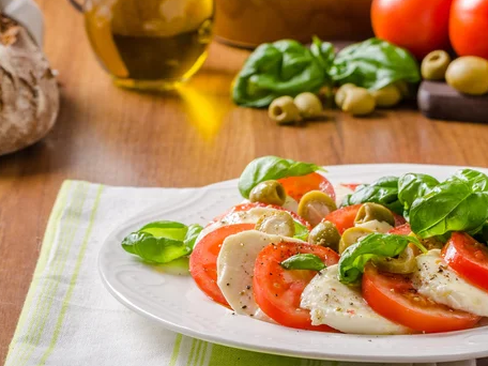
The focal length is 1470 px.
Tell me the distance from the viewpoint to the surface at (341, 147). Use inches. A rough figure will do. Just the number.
39
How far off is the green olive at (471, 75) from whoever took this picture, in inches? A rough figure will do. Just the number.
40
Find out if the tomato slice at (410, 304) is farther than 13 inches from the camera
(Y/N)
Y
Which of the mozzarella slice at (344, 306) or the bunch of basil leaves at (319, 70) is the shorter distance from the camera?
mozzarella slice
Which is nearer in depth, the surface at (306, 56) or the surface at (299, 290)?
surface at (299, 290)
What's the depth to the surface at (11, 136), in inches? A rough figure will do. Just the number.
38
